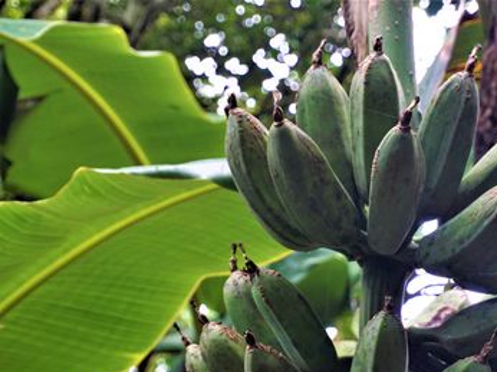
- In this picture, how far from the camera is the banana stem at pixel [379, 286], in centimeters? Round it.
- In camera coordinates, the banana stem at pixel [379, 286] has a depth of 108 centimeters.
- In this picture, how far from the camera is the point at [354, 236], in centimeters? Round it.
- In camera coordinates, the point at [354, 236] has a depth of 107 centimeters.
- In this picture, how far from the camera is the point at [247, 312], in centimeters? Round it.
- In camera coordinates, the point at [247, 312] has a depth of 110 centimeters.
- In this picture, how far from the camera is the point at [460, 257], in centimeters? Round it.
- In camera coordinates, the point at [460, 257] has a depth of 105 centimeters.
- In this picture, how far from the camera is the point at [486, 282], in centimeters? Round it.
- In camera coordinates, the point at [486, 282] has a depth of 107 centimeters.
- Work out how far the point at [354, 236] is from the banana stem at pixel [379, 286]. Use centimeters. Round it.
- A string stretched from the point at [354, 236] to the banana stem at pixel [379, 286] would measure 4 centimeters.
